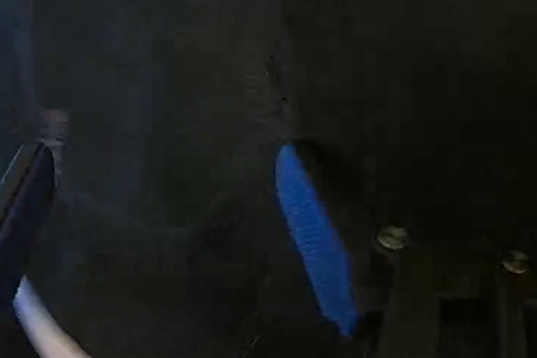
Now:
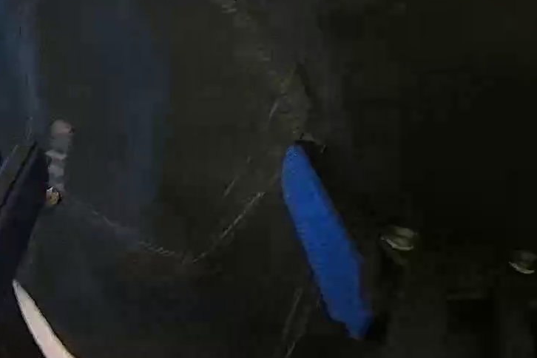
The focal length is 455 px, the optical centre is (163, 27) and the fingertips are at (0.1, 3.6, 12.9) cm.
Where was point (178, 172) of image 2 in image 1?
[170, 164]
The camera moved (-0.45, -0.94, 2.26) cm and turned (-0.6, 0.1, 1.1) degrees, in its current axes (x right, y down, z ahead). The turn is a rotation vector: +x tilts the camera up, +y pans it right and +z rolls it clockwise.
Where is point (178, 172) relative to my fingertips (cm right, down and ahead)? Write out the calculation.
Same point in image 1: (170, 164)
Lens distortion: too large to triangulate
Depth by eye ≈ 17.9 cm
Right of the camera ≈ 0.6 cm
Down from the camera ≈ 5.9 cm
From the fingertips = (right, down, depth) - fingertips = (0.6, 5.9, 17.9) - (0.1, 3.6, 12.9) = (0.5, 2.3, 5.0) cm
Would closing now pinch that exact spot? no
